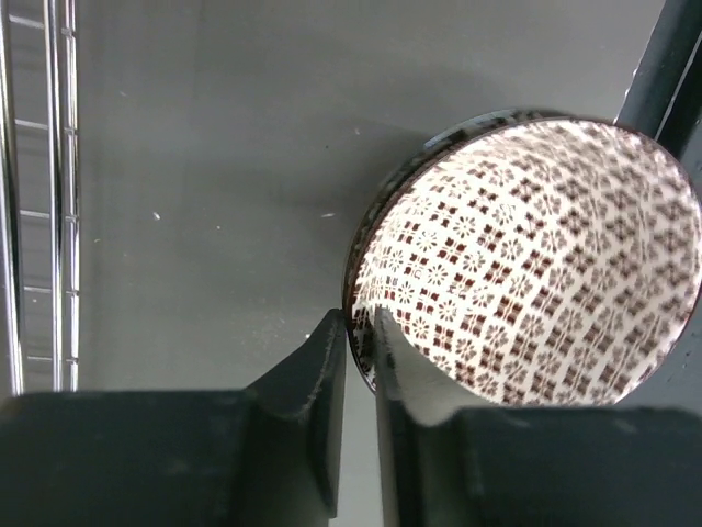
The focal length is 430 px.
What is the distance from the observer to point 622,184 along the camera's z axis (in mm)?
141

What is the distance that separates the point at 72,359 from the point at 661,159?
9.47 inches

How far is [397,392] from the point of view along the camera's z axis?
0.08 meters

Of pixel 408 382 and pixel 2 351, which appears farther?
pixel 2 351

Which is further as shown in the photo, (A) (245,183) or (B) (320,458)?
(A) (245,183)

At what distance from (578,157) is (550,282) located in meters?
0.06

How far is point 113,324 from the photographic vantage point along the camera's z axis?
19.0cm

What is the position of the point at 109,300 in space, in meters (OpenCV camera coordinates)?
(-0.108, 0.016, 0.185)

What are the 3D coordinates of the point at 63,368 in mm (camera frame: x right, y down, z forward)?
(-134, 47, 193)

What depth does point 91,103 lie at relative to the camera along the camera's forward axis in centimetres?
15.6

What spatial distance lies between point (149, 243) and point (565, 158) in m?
0.16

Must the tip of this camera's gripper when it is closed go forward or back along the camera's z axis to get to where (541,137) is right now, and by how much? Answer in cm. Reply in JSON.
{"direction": "back", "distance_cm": 1.9}

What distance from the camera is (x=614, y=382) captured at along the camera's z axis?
0.15 meters

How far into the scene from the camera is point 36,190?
16.4 centimetres

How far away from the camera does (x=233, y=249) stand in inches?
7.32

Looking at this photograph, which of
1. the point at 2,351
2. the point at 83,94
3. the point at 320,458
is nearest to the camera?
the point at 320,458

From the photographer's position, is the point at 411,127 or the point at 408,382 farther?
the point at 411,127

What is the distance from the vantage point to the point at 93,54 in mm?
150

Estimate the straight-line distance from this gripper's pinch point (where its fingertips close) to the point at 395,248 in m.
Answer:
0.03

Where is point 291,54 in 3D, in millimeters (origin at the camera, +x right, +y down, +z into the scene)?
(-25, -79, 161)

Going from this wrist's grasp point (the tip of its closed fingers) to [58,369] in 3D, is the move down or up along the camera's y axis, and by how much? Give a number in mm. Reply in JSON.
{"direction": "down", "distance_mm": 29}

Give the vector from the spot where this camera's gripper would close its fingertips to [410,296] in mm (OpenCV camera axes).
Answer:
(21, -6, 24)

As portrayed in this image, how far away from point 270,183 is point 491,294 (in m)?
0.10

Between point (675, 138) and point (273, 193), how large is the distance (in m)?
0.19

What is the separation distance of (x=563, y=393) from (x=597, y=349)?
21mm

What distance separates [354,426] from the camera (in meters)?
0.23

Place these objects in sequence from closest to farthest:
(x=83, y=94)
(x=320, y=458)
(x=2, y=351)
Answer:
(x=320, y=458) < (x=83, y=94) < (x=2, y=351)
